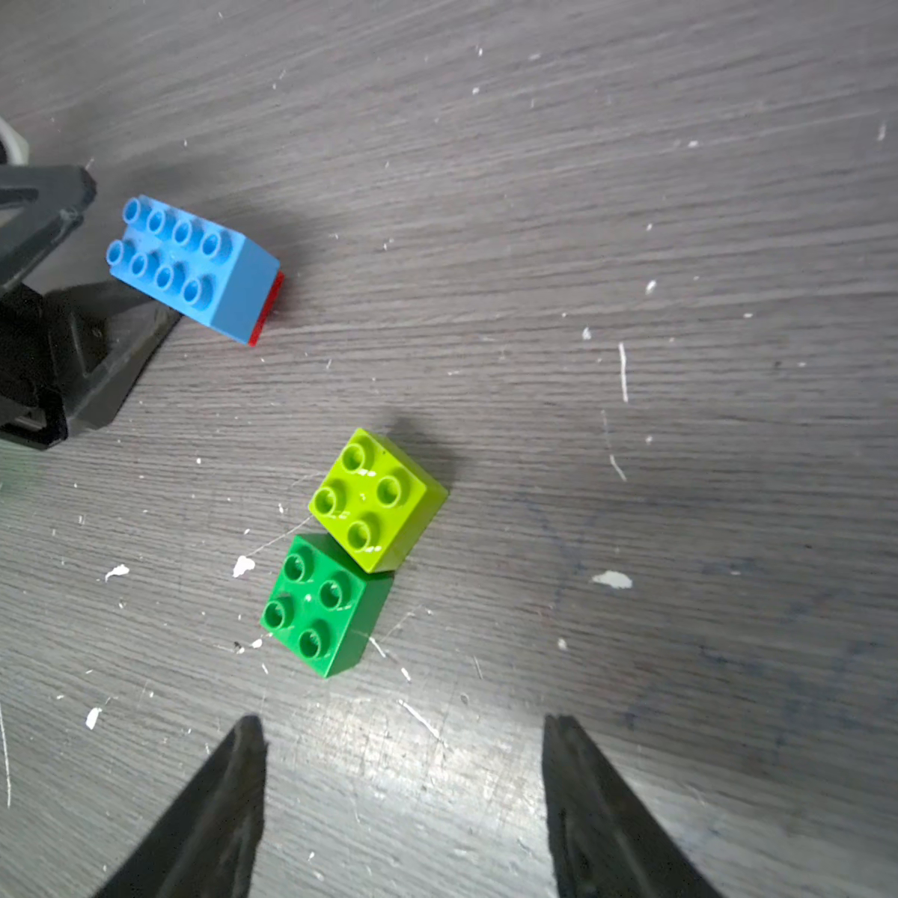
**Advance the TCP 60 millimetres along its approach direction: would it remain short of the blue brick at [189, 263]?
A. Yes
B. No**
A. Yes

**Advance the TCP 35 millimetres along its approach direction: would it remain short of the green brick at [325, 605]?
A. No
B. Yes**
B. Yes

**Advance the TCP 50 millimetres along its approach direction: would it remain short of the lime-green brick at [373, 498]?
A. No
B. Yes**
B. Yes

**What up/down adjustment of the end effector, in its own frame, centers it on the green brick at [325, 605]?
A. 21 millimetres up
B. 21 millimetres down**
B. 21 millimetres down

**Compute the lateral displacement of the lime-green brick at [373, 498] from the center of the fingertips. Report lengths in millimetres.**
16 millimetres to the left

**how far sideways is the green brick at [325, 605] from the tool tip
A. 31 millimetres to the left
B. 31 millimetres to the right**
A. 31 millimetres to the left

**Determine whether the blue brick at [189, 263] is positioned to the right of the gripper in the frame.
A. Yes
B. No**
B. No

